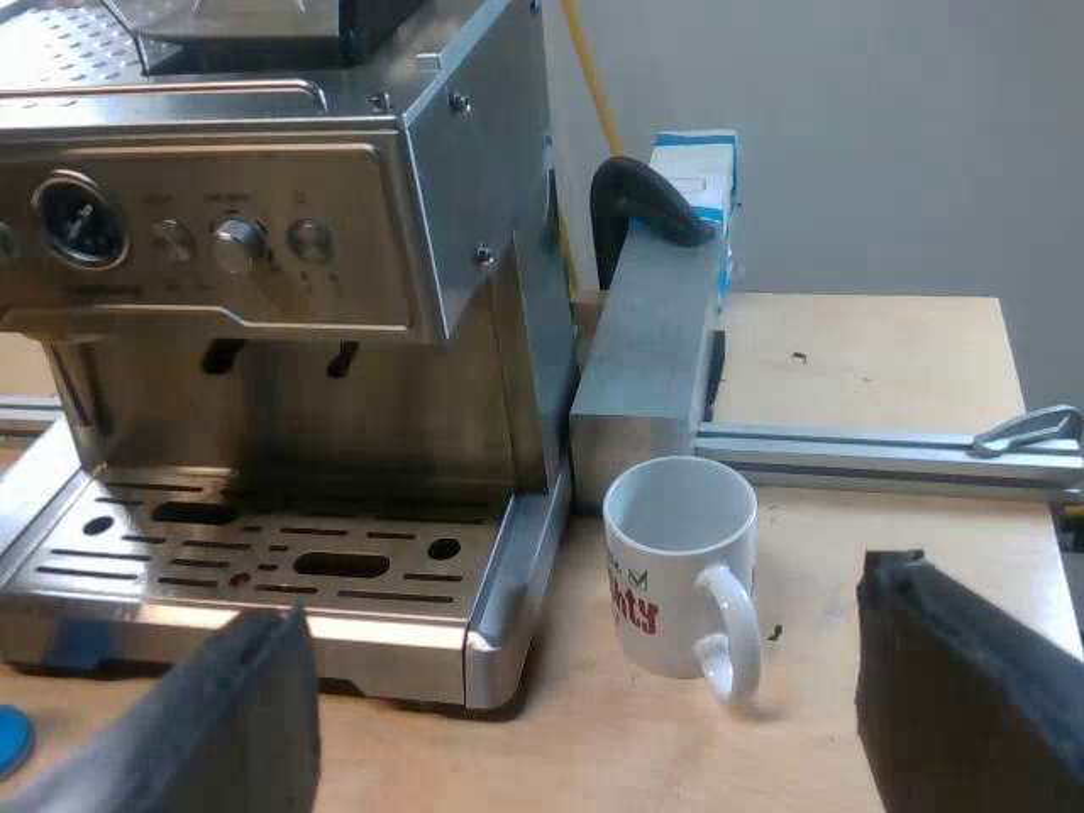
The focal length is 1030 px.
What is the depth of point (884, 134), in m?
1.403
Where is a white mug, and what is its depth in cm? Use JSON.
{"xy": [680, 515], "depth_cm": 59.7}
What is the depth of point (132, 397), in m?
0.653
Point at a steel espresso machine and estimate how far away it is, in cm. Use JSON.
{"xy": [283, 271], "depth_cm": 44.6}
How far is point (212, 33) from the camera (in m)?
0.461
